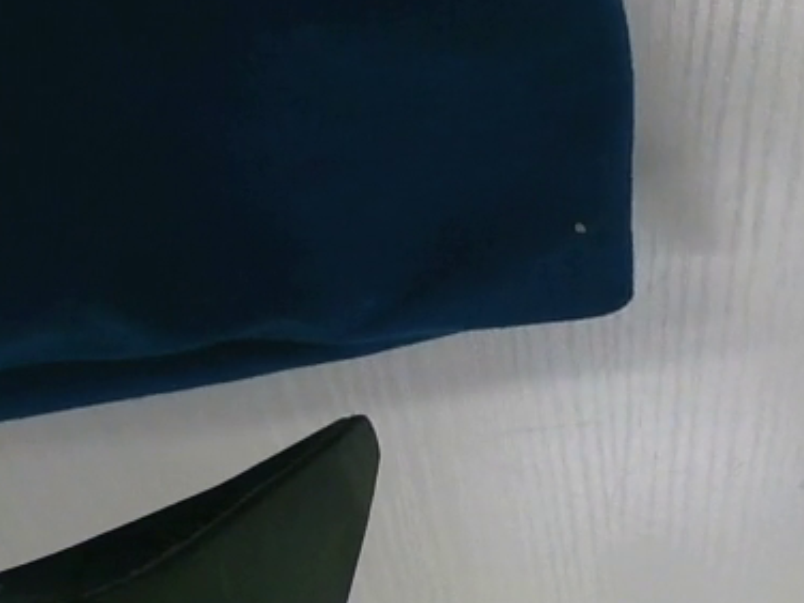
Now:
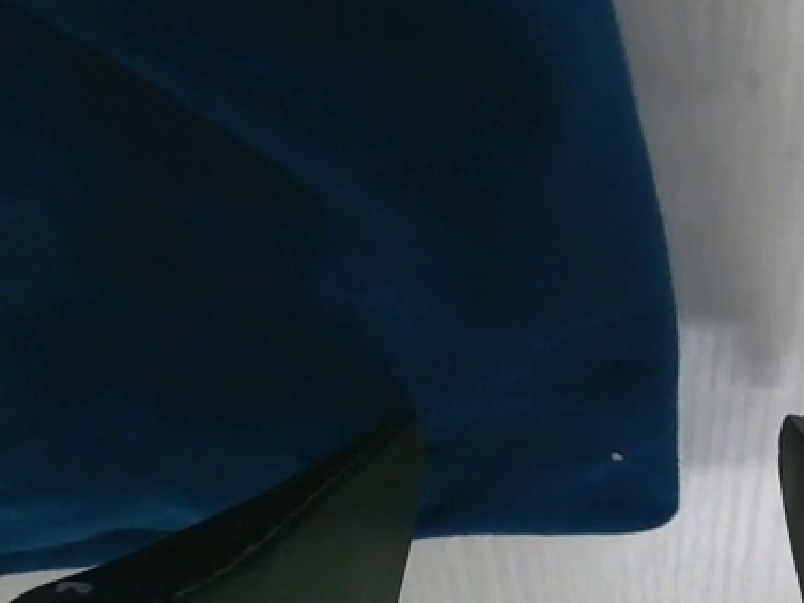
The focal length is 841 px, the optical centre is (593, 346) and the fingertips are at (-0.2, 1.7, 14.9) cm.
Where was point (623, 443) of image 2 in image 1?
[581, 214]
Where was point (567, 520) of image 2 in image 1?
[521, 308]
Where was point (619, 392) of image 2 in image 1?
[577, 149]
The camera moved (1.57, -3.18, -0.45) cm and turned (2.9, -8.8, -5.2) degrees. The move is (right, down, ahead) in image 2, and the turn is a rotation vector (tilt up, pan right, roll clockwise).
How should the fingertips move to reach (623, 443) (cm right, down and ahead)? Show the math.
Same point in image 1: (581, 214)
Lens distortion: small
Without the rotation = (581, 214) rotated by (-2.9, 8.8, 5.2) degrees = (721, 262)
Disparity in y = 262 − 443 = -181 px
Pixels from centre = 262 − 346 = -84 px
Depth = (focal length × move down − pixels from centre × move ahead) ÷ disparity = (841 × (-3.18) − (-84) × (-0.45)) ÷ (-181) = (-2674.38 − 37.8) ÷ (-181) = -2712.18 ÷ (-181) = 15.0 cm
Right of the camera = (x − centre x) × depth ÷ focal length = (623 − 593) × 15.0 ÷ 841 = 0.5 cm
Down from the camera = (y − centre y) × depth ÷ focal length = (443 − 346) × 15.0 ÷ 841 = 1.7 cm
From the fingertips = (right, down, depth) − fingertips = (0.5, 1.7, 15.0) − (-0.2, 1.7, 14.9) = (0.7, 0.0, 0.1) cm
Between the fingers? yes
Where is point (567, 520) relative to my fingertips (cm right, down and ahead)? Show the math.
Same point in image 1: (521, 308)
Lens distortion: small
Without the rotation = (521, 308) rotated by (-2.9, 8.8, 5.2) degrees = (652, 350)
Disparity in y = 350 − 520 = -170 px
Pixels from centre = 350 − 346 = 4 px
Depth = (focal length × move down − pixels from centre × move ahead) ÷ disparity = (841 × (-3.18) − 4 × (-0.45)) ÷ (-170) = (-2674.38 − (-1.8)) ÷ (-170) = -2672.58 ÷ (-170) = 15.7 cm
Right of the camera = (x − centre x) × depth ÷ focal length = (567 − 593) × 15.7 ÷ 841 = -0.5 cm
Down from the camera = (y − centre y) × depth ÷ focal length = (520 − 346) × 15.7 ÷ 841 = 3.2 cm
From the fingertips = (right, down, depth) − fingertips = (-0.5, 3.2, 15.7) − (-0.2, 1.7, 14.9) = (-0.3, 1.5, 0.8) cm
Between the fingers? maybe
